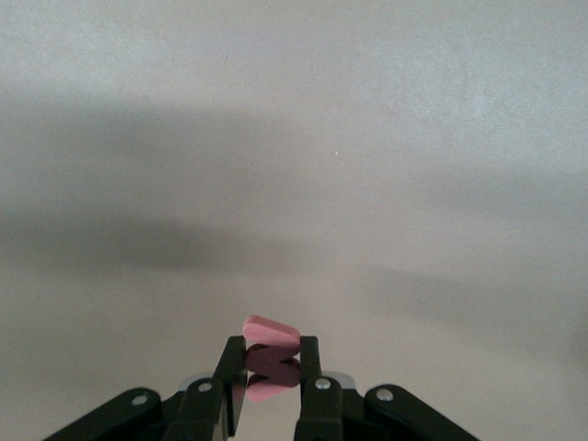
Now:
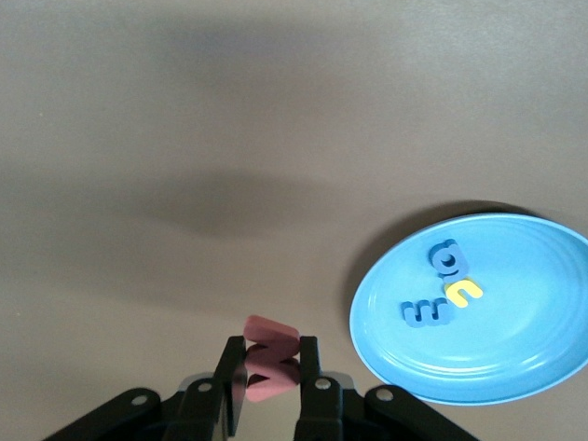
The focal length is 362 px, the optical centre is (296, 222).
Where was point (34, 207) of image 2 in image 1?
[284, 253]
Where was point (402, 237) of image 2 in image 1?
out of view
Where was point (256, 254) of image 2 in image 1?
[524, 306]
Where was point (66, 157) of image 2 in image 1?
[347, 198]
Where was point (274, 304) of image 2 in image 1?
[525, 362]
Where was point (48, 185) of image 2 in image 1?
[312, 228]
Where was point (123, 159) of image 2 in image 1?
[412, 203]
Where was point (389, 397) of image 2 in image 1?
on the gripper
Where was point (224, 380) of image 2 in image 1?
on the gripper
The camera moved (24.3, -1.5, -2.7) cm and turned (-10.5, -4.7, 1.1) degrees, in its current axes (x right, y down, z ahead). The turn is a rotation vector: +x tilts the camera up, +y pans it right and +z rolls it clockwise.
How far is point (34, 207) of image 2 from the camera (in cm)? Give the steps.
Same point in image 1: (284, 253)
Lens distortion: small
With the camera's turn undone = (284, 253) rotated by (10.5, 4.7, -1.1) degrees = (314, 186)
Shift in x = 314 − 34 = 280 px
Pixels from centre = 314 − 296 = 18 px
Depth = (focal length × move right − pixels from centre × move ahead) ÷ shift = (362 × 24.3 − 18 × (-2.7)) ÷ 280 = (8796.6 − (-48.6)) ÷ 280 = 8845.2 ÷ 280 = 31.6 cm
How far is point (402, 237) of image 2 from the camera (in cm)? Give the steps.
Same point in image 1: out of view, so can't triangulate
Estimated depth ≈ 28.3 cm
